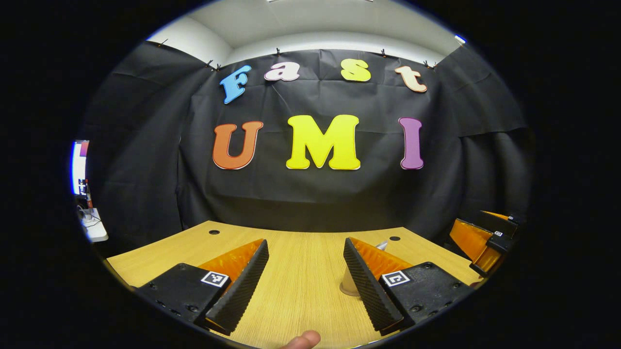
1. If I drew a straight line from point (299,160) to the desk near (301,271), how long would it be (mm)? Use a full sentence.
From point (299,160) to the desk near (301,271) it is 385 millimetres.
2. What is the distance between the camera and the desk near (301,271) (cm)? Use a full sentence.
The camera sees the desk near (301,271) at a depth of 31.0 centimetres.
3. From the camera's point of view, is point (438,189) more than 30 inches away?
nope
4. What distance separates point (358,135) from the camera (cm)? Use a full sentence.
The depth of point (358,135) is 50.1 centimetres.
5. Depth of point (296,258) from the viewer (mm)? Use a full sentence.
Point (296,258) has a depth from the camera of 372 millimetres.
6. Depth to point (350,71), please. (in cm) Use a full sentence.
In this image, the depth of point (350,71) is roughly 50.5 centimetres.
